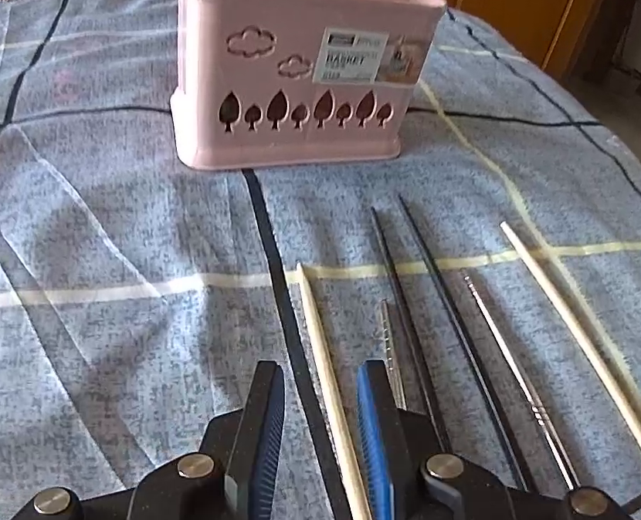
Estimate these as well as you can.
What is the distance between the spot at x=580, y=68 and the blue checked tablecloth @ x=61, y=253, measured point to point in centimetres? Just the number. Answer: 329.7
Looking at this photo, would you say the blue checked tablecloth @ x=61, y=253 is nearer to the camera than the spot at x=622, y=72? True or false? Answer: true
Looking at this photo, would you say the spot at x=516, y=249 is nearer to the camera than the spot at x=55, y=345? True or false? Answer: false
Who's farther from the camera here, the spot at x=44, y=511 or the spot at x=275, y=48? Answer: spot at x=275, y=48
